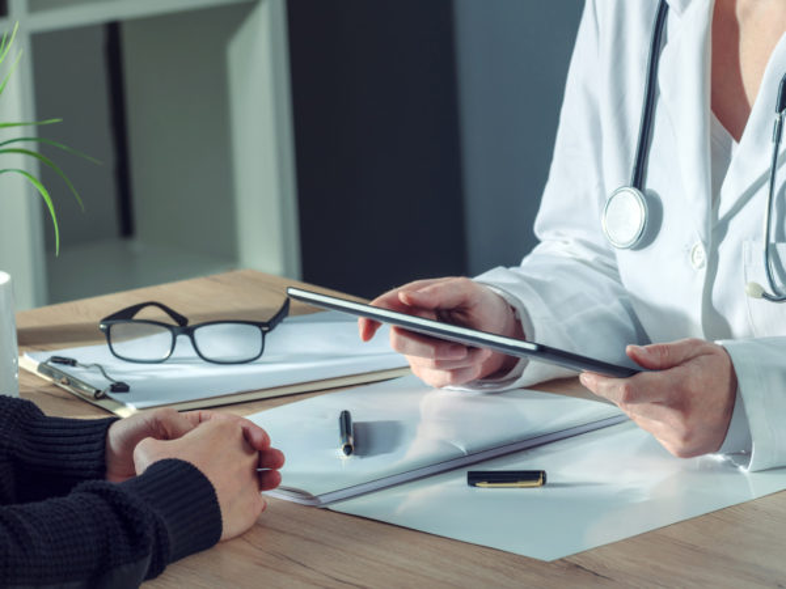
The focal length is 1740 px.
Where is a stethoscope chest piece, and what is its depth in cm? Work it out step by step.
Position in the image: (625, 217)
Opposite edges: (621, 249), (629, 186)
Span in pixels = √((629 - 621)² + (249 - 186)²) = 64 px
Actual span ≈ 4.9 cm
Depth = focal length · actual span / span in pixels = 1740 · 4.9 / 64 = 133.2 cm
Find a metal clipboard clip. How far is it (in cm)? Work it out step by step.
Position in the image: (77, 382)
Opposite edges: (38, 364), (127, 392)
Span in pixels = √((127 - 38)² + (392 - 364)²) = 93 px
Actual span ≈ 7.1 cm
Depth = focal length · actual span / span in pixels = 1740 · 7.1 / 93 = 132.8 cm
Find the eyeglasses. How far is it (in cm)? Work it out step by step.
Position in the image: (199, 335)
Opposite edges: (104, 334), (271, 330)
Span in pixels = √((271 - 104)² + (334 - 330)²) = 167 px
Actual span ≈ 13.3 cm
Depth = focal length · actual span / span in pixels = 1740 · 13.3 / 167 = 138.6 cm
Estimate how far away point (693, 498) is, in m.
1.078
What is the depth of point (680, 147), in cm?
132.9
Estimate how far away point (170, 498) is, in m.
1.040
